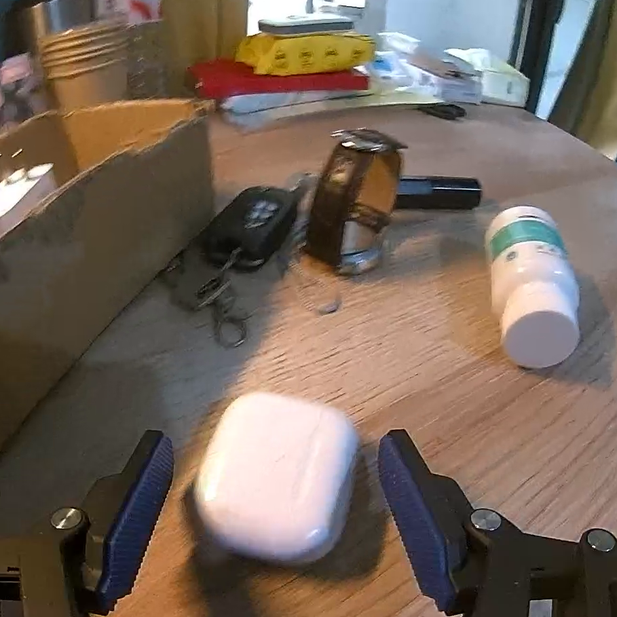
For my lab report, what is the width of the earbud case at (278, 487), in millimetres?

44 millimetres.

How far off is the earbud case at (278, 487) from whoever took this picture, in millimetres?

106 millimetres.

